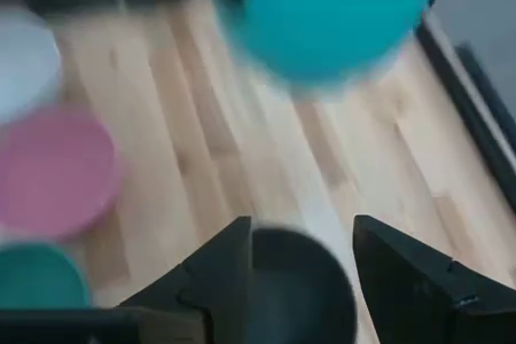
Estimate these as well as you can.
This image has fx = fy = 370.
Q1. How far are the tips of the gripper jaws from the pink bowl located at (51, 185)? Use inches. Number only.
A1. 17.3

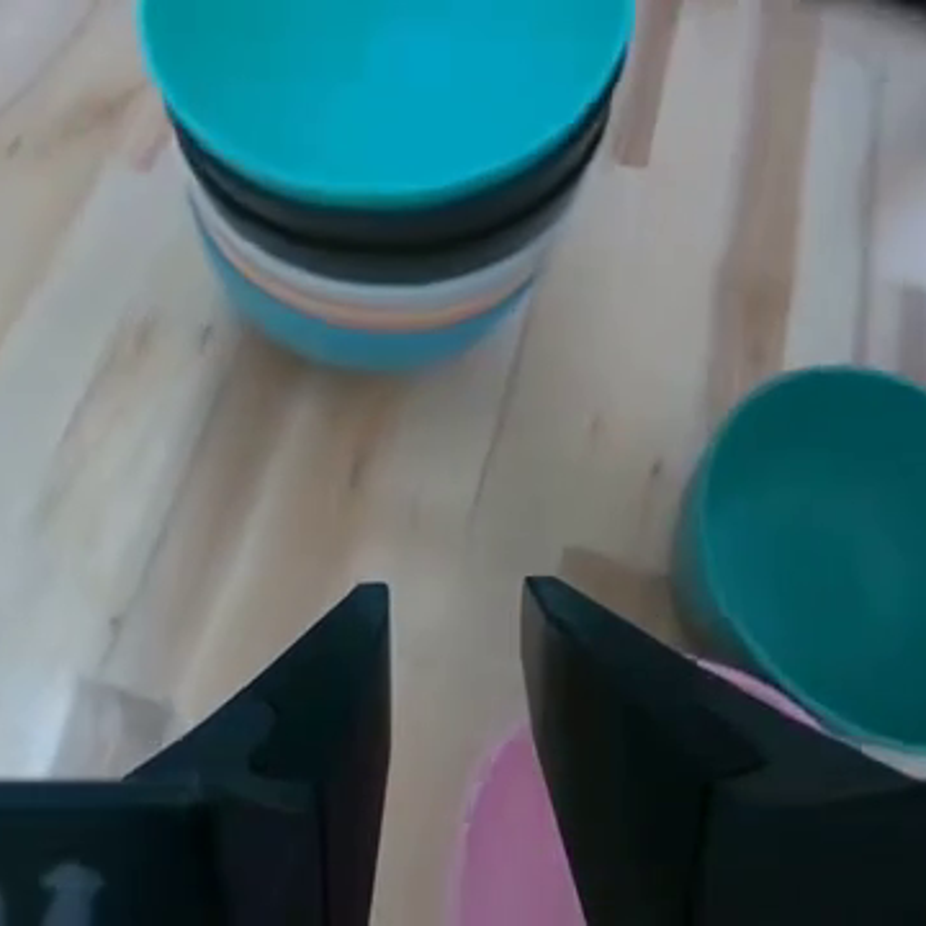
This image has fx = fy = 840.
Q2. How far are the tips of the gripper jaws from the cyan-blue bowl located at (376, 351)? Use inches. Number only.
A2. 8.2

